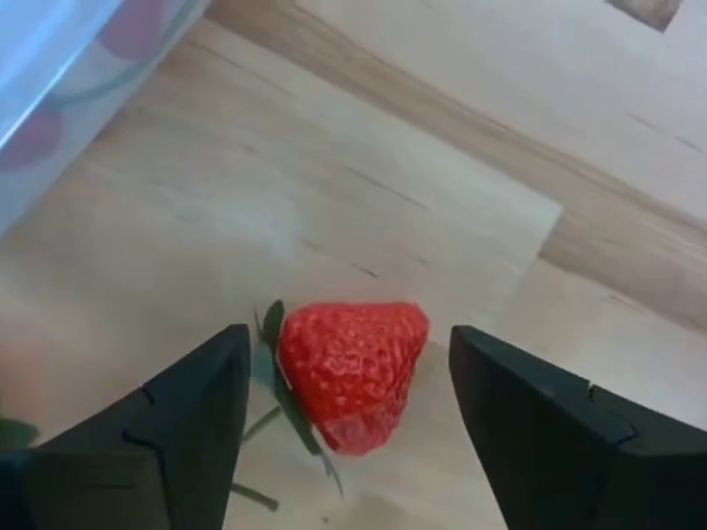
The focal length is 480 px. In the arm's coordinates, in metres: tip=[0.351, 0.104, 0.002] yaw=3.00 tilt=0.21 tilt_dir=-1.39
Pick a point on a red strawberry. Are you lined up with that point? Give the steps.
Red strawberry: pixel (351, 348)
Where the gripper would land: (363, 346)
Error right in the image ≈ -0.002 m
Error up in the image ≈ 0.002 m
Image right, in the arm's axes = (cos(yaw), sin(yaw)) = (cos(3.00), sin(3.00)) = (-0.990, 0.141)
Image up, in the arm's axes = (-sin(yaw), cos(yaw)) = (-0.141, -0.990)
Move = error right × image right + error up × image up = -0.002 × (-0.990, 0.141) + 0.002 × (-0.141, -0.990) = (0.002, -0.002) m
Goal = tip + move = (0.351, 0.104) + (0.002, -0.002) = (0.353, 0.102) m
Length of the move = √(0.002² + (-0.002)²) = 0.003 m
Lined up (within 0.02 m)? 0.003 < 0.02, so yes
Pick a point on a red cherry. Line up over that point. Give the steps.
Red cherry: pixel (131, 34)
Where the gripper would land: (363, 346)
Error right in the image ≈ -0.053 m
Error up in the image ≈ 0.070 m
Image right, in the arm's axes = (cos(yaw), sin(yaw)) = (cos(3.00), sin(3.00)) = (-0.990, 0.141)
Image up, in the arm's axes = (-sin(yaw), cos(yaw)) = (-0.141, -0.990)
Move = error right × image right + error up × image up = -0.053 × (-0.990, 0.141) + 0.070 × (-0.141, -0.990) = (0.043, -0.077) m
Goal = tip + move = (0.351, 0.104) + (0.043, -0.077) = (0.394, 0.027) m
Length of the move = √(0.043² + (-0.077)²) = 0.088 m
Lined up before the move (within 0.02 m)? 0.088 ≥ 0.02, so no
